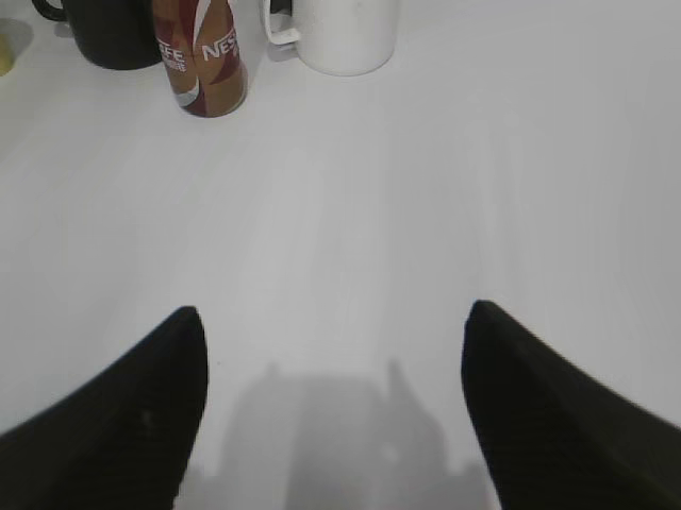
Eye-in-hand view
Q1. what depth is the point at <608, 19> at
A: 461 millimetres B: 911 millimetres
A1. A

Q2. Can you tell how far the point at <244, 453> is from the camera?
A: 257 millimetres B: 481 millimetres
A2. A

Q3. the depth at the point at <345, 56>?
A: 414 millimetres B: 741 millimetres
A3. A

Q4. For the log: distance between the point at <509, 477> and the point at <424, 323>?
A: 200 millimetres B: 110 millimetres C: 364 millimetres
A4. A

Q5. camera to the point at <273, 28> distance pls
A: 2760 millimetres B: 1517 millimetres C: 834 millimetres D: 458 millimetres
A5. D

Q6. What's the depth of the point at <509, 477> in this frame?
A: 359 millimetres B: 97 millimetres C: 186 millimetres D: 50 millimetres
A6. B

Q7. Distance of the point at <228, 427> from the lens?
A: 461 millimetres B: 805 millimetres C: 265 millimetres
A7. C

